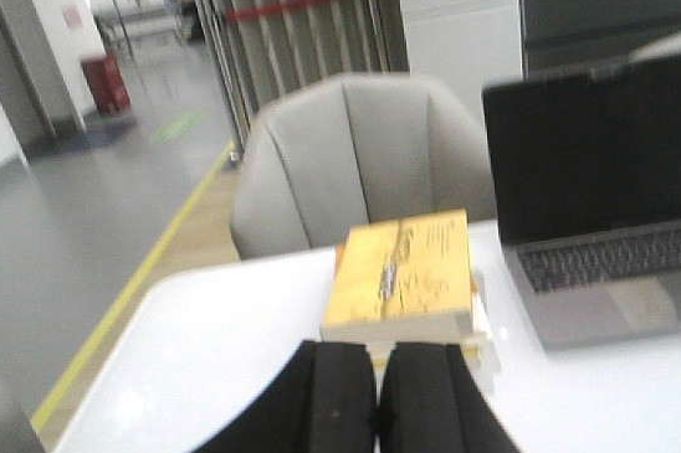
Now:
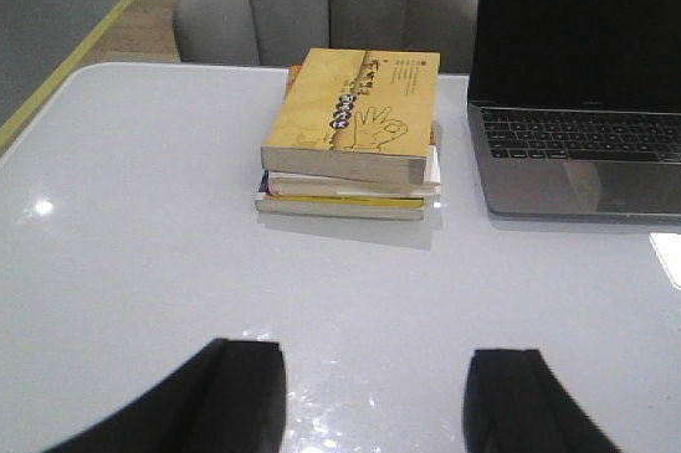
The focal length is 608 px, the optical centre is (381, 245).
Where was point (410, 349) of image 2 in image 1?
hidden
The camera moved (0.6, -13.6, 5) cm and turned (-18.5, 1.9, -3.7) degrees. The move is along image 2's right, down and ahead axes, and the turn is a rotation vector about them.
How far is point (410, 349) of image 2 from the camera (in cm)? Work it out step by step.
In image 1: hidden, so can't triangulate
Depth ≈ 44.5 cm
